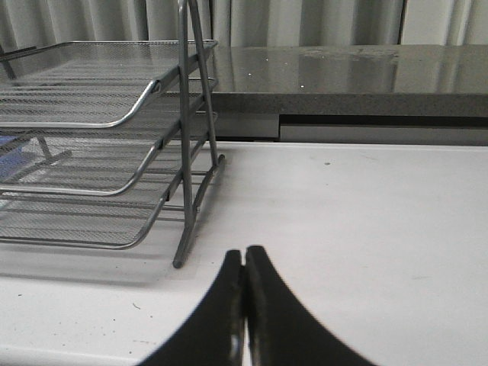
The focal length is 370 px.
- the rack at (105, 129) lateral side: left
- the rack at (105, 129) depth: 32 centimeters
